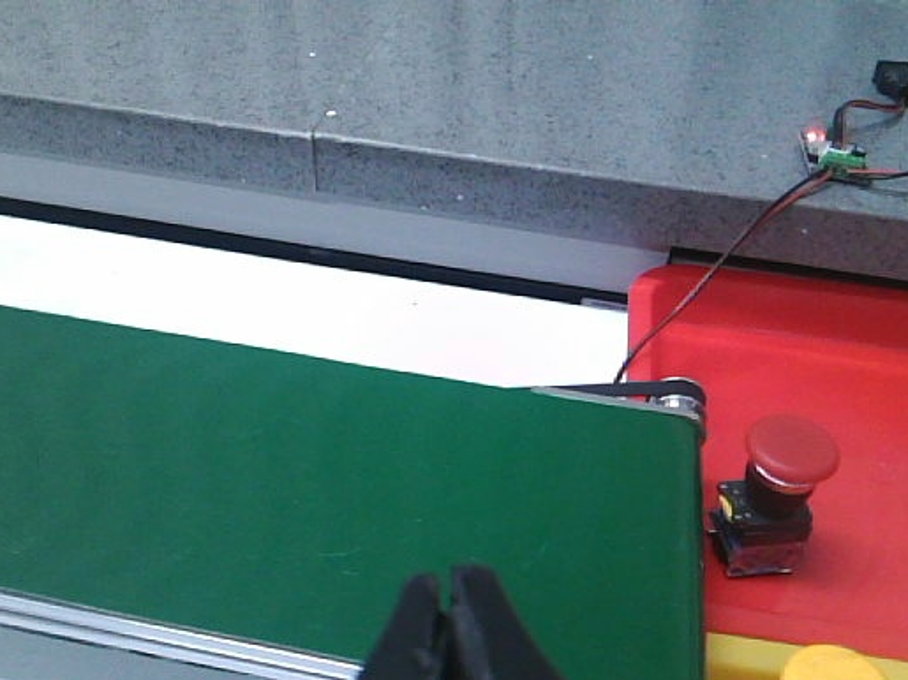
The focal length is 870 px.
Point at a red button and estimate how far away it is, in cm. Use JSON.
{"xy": [792, 450], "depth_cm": 36.8}
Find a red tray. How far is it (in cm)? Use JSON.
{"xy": [901, 370], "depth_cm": 52.3}
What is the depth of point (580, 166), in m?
0.497
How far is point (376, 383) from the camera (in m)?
0.395
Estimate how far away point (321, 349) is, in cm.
52.1
